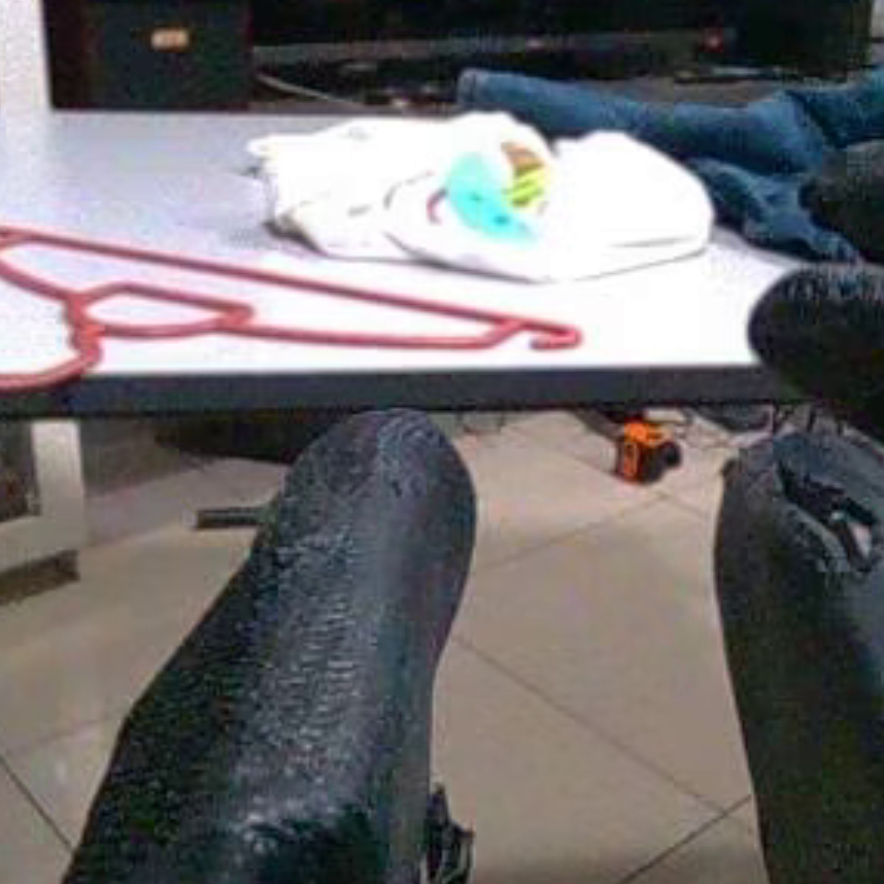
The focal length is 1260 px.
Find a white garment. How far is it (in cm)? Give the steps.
Pixel: (471, 196)
Edge pixels: (255, 164), (712, 221)
Size in pixels = √((712 − 255)² + (221 − 164)²) = 461 px
Actual size ≈ 27.0 cm
Depth = focal length × actual size ÷ size in pixels = 1260 × 27.0 ÷ 461 = 73.8 cm
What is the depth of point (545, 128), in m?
0.810
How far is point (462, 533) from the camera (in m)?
0.099
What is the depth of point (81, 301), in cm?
59.4
